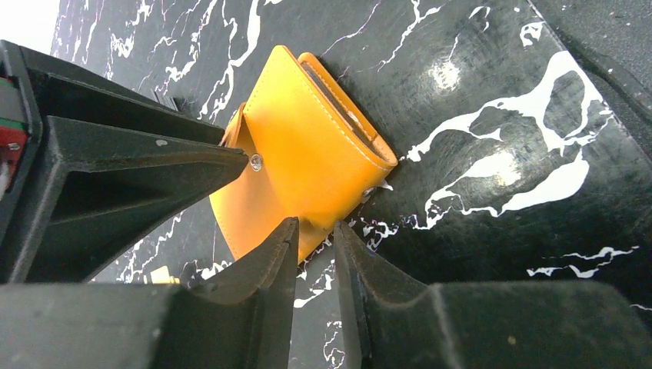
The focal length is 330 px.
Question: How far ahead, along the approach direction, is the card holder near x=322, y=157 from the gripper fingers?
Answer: 1.5 centimeters.

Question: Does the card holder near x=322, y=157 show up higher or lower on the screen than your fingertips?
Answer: Higher.

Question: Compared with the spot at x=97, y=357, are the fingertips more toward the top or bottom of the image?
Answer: Top.

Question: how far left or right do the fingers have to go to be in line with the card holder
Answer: Right: 0.3 centimeters.

